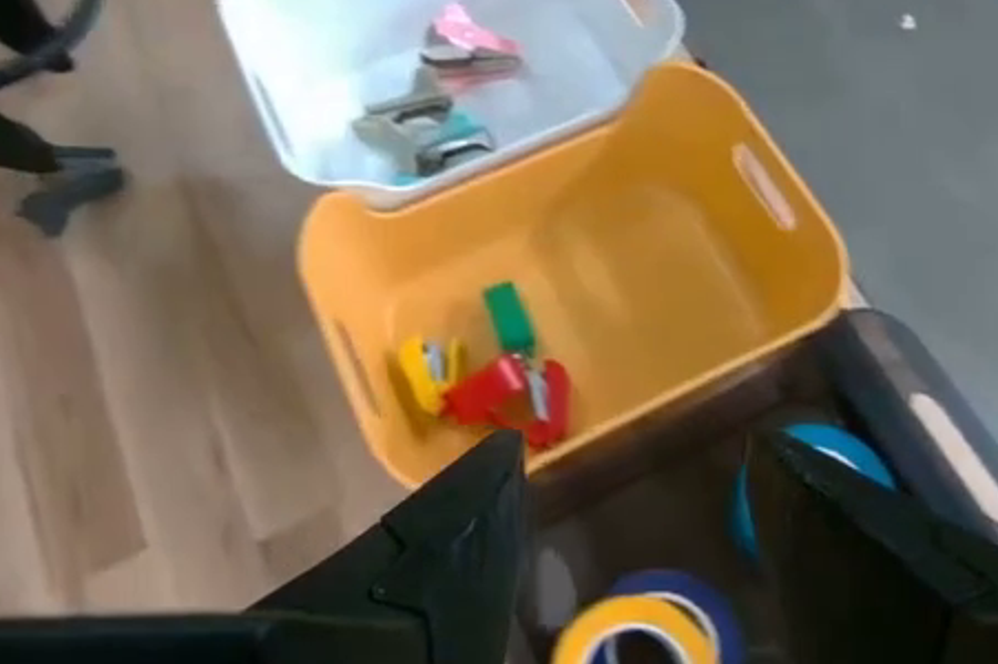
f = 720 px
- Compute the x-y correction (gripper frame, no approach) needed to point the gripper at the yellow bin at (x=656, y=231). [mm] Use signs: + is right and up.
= [31, -29]
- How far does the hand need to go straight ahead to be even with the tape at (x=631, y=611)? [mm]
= 115
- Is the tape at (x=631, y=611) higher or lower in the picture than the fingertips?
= lower
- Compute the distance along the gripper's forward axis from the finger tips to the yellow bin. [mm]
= 279
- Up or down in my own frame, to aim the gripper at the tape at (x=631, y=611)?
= down
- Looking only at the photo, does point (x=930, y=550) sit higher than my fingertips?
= no
